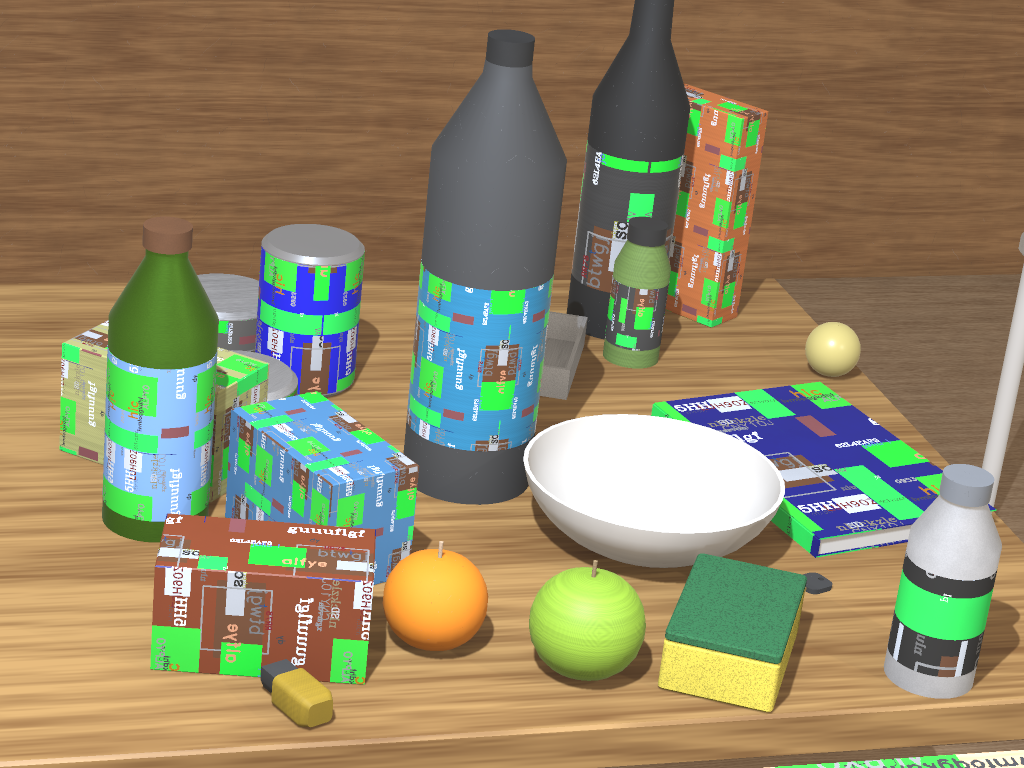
From where the picture was taken, the spot at (365, 525) is about 1.43 m away.
In the real scene, the plug located at (297, 693) and the bottle located at (485, 284) are separated by 0.33 m, point to point.
The bottle located at (485, 284) has a depth from the camera of 1.50 m.
The distance between the lens and the spot at (972, 259) is 4.42 m.
From the viewpoint of this photo, the sponge located at (732, 632) is 1.37 m away.
The depth of the spot at (310, 612) is 1.33 m.
